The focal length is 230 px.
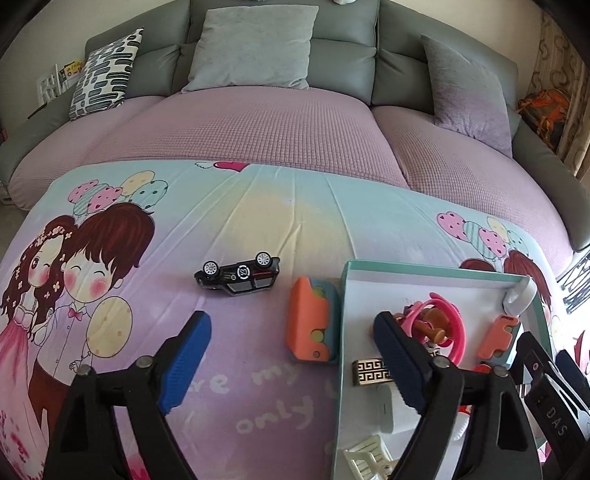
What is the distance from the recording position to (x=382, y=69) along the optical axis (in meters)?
0.659

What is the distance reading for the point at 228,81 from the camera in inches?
22.80

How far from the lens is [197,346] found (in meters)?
0.086

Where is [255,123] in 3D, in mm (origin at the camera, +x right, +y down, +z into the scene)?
(-79, -236, 427)

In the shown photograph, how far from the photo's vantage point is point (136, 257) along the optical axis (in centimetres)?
20.9

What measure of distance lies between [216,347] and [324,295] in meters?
0.099

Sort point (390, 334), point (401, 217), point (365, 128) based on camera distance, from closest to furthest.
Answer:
1. point (390, 334)
2. point (401, 217)
3. point (365, 128)

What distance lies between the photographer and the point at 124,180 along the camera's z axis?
293mm

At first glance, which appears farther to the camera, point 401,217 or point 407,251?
point 401,217

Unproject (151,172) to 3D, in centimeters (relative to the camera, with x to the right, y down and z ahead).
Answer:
(-22.3, -10.8, 30.6)

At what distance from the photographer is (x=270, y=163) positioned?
361 mm

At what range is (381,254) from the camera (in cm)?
23.6

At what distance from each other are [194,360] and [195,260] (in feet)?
0.487

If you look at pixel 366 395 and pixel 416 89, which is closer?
pixel 366 395

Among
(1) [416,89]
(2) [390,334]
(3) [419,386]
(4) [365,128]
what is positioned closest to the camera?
(3) [419,386]

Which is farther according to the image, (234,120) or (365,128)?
(365,128)

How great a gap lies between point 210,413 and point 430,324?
0.185 metres

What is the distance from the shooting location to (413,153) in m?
0.453

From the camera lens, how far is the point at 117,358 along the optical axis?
145mm

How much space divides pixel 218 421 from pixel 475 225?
409 mm

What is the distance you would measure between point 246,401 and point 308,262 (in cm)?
13.8

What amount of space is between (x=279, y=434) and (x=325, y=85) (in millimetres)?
880

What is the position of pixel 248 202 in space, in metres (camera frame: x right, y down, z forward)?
(-0.054, -0.044, 0.270)
